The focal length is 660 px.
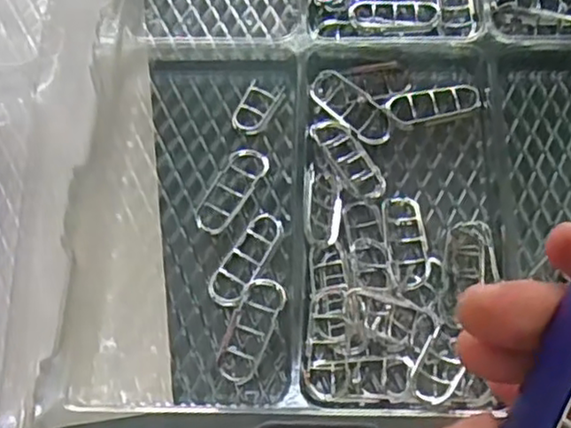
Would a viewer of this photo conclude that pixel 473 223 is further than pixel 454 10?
No

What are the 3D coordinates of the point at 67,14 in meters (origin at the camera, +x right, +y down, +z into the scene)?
(-0.127, -0.117, 0.394)

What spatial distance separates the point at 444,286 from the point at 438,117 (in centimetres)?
10.0

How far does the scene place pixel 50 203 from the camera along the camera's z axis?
0.366 metres

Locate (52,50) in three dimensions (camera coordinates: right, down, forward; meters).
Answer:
(-0.131, -0.092, 0.380)

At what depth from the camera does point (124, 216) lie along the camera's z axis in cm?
36.2

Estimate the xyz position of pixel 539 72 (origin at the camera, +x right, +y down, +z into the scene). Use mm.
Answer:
(148, -82, 380)

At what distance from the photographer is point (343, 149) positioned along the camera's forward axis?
367 mm

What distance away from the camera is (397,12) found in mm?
394

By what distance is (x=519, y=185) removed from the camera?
35.4 cm

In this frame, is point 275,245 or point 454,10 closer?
point 275,245

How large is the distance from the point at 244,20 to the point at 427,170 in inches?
5.84

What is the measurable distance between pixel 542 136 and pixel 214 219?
18.7 cm

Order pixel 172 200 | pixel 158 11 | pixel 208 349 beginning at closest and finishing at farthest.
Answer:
1. pixel 208 349
2. pixel 172 200
3. pixel 158 11

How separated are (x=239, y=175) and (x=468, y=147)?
128mm

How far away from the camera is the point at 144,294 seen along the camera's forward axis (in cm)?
34.8

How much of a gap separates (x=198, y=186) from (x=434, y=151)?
13.2cm

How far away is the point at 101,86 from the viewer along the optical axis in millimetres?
380

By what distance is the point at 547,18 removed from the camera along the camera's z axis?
38.7 cm

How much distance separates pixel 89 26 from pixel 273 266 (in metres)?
0.176

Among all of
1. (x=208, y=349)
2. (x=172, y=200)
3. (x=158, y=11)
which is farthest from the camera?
(x=158, y=11)

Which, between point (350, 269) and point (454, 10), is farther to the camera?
point (454, 10)

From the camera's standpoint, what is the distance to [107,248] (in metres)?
0.357
